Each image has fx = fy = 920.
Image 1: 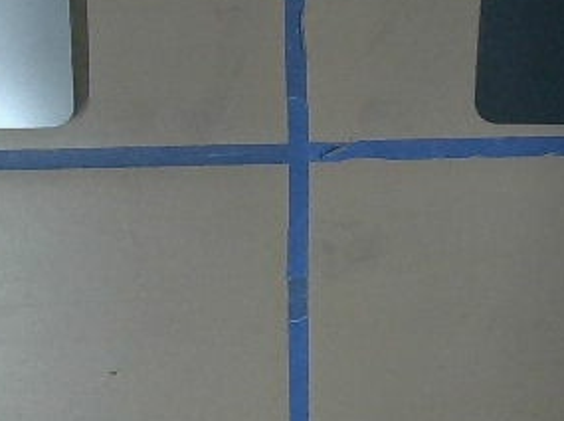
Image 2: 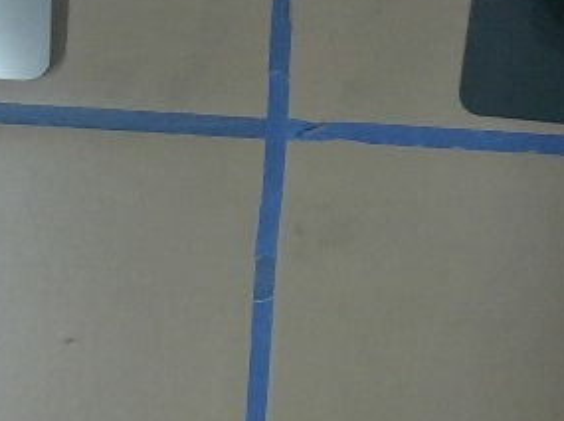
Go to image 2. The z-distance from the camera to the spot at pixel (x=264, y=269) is 45 cm.
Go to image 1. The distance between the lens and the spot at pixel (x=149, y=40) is 43 cm.
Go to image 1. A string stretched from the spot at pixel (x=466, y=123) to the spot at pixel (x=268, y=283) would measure 12 cm.
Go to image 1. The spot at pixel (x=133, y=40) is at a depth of 43 cm.
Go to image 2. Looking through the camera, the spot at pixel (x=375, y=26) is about 43 cm away.
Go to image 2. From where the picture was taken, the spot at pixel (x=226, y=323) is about 45 cm away.
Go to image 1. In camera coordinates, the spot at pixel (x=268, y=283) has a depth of 46 cm.
